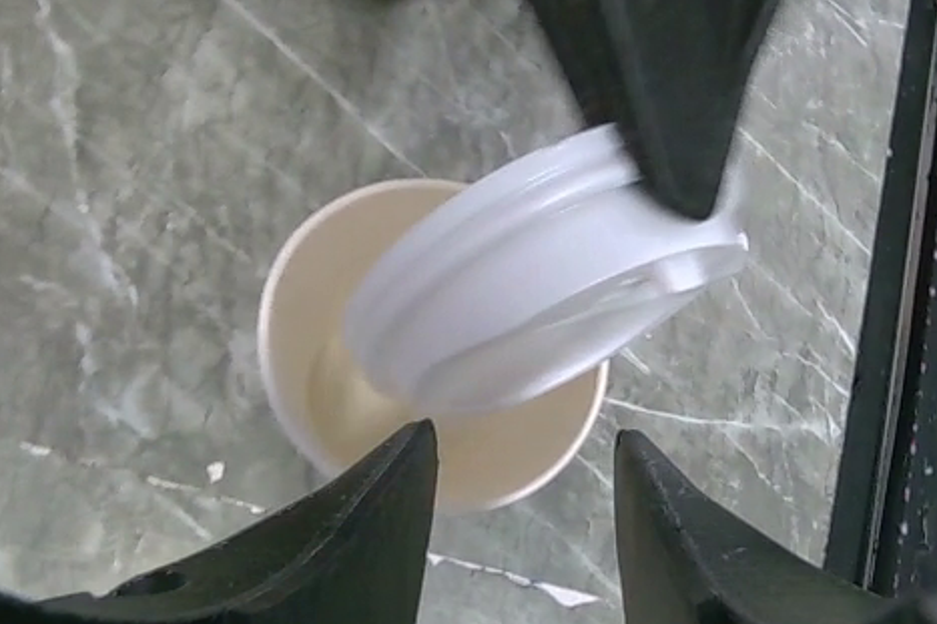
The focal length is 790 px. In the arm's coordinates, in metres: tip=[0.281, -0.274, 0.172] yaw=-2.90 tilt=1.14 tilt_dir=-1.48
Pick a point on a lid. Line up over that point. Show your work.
Lid: at (550, 263)
Where the gripper would land: (469, 470)
Offset right in the image ~ -0.003 m
Offset up in the image ~ 0.027 m
Image right, in the arm's axes = (cos(yaw), sin(yaw)) = (cos(-2.90), sin(-2.90)) = (-0.971, -0.239)
Image up, in the arm's axes = (-sin(yaw), cos(yaw)) = (0.239, -0.971)
Move = offset right * image right + offset up * image up = -0.003 * (-0.971, -0.239) + 0.027 * (0.239, -0.971) = (0.009, -0.026) m
Goal = tip + move = (0.281, -0.274) + (0.009, -0.026) = (0.290, -0.300) m
Length of the move = sqrt(0.009**2 + (-0.026)**2) = 0.028 m
Lined up already (within 0.02 m)? 0.028 >= 0.02, so no
